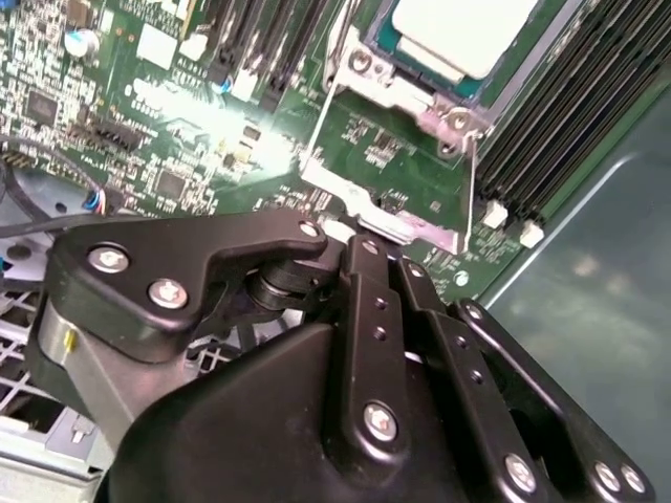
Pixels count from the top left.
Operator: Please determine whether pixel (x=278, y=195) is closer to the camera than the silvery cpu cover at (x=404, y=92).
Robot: no
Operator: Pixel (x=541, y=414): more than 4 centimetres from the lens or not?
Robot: yes
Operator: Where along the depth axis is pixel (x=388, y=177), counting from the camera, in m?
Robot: 0.186 metres
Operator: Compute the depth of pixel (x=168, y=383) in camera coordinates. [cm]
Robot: 6.8 centimetres
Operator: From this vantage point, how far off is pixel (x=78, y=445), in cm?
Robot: 16.4 centimetres
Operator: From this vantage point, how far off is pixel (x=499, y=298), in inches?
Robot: 8.2 inches
